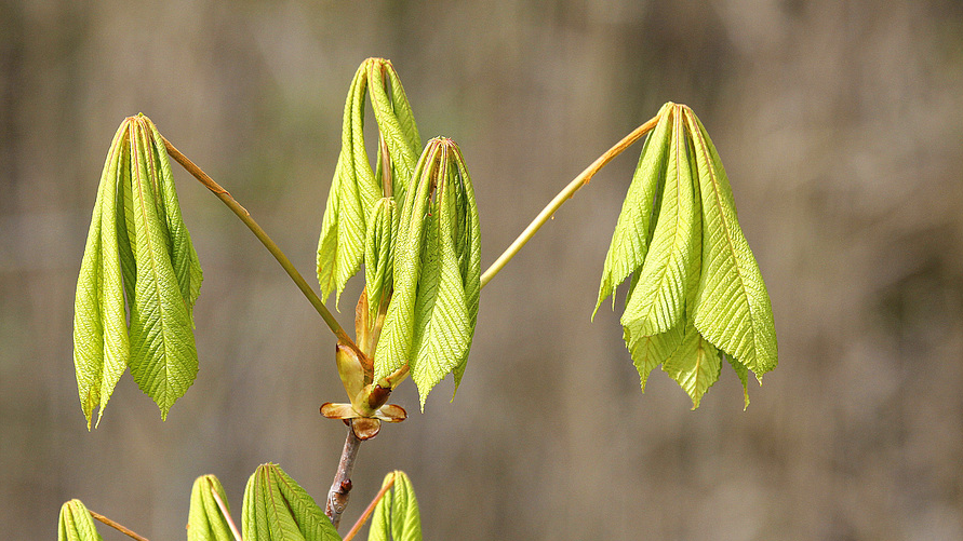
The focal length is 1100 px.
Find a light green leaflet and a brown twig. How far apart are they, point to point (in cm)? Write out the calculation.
Light green leaflet: pixel (136, 278), depth ≈ 28.5 cm
Brown twig: pixel (565, 198), depth ≈ 31.3 cm
Difference across the image ≈ 11.6 cm
Depth difference = 31.3 - 28.5 = 2.8 cm
Distance = sqrt(difference across the image^2 + depth difference^2) = sqrt(11.6^2 + 2.8^2) = 11.9 cm
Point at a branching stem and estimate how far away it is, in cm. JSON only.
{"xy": [264, 242], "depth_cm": 29.9}
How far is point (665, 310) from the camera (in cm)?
28.7
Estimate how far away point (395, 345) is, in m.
0.273
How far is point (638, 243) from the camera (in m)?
0.299
